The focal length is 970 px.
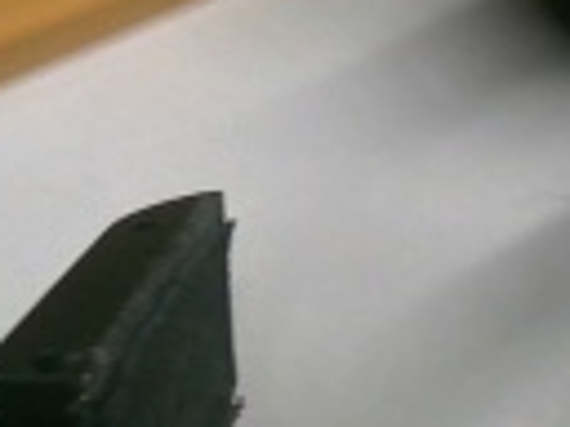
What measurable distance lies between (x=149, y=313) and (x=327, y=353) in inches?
2.70

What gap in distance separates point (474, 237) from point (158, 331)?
0.290ft

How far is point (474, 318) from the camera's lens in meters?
0.148

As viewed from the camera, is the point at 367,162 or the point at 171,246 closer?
the point at 171,246

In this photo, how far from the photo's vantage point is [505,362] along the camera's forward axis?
143 millimetres

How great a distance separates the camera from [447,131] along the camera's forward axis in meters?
0.171

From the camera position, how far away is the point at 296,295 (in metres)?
0.149

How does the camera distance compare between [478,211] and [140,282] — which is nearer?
[140,282]

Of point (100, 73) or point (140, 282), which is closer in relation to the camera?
point (140, 282)

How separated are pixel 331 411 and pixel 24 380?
7.5 centimetres

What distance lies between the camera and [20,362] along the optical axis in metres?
0.070

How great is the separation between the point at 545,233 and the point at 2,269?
0.278 ft

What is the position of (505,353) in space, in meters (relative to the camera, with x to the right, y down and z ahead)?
(0.034, 0.021, 0.144)

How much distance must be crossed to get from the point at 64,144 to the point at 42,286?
2.8 cm

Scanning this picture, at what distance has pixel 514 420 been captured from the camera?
0.449ft

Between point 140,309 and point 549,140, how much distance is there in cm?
11.2

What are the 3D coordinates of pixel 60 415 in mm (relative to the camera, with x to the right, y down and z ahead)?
(-15, 13, 68)

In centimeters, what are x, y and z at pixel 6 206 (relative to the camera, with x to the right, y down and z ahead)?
(-4.2, -0.1, 15.7)

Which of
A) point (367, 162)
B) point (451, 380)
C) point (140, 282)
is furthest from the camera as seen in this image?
point (367, 162)

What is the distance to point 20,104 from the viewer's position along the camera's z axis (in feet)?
0.558

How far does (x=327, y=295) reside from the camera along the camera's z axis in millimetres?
149

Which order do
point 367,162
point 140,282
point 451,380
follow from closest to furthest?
point 140,282, point 451,380, point 367,162

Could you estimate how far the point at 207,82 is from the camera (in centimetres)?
17.6
